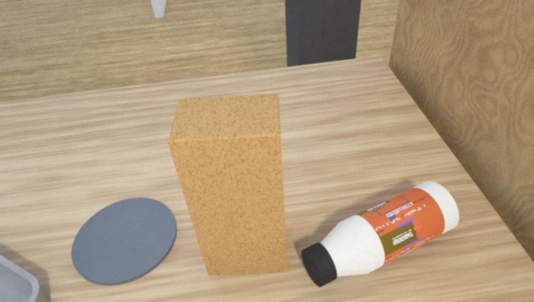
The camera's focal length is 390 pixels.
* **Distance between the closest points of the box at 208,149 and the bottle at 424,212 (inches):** 0.4
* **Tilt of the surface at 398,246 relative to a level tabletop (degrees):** 67
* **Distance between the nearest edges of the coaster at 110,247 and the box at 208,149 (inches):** 1.3
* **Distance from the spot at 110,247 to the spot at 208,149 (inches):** 6.9
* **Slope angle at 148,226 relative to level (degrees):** 0
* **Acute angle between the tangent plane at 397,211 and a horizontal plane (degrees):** 2
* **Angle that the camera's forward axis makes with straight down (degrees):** 49
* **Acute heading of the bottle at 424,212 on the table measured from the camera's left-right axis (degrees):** 27
